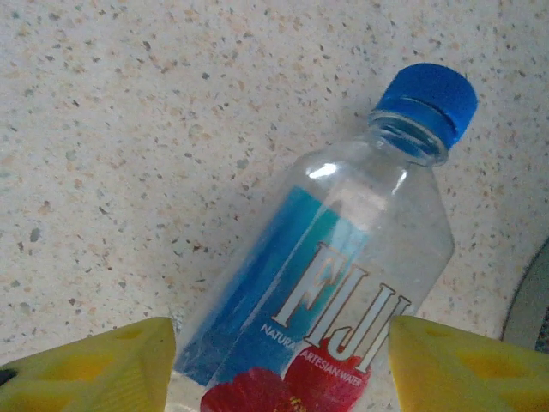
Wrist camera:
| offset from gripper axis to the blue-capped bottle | 0.6 centimeters to the right; 1.0 centimeters up |
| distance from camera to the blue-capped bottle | 8.8 centimeters |
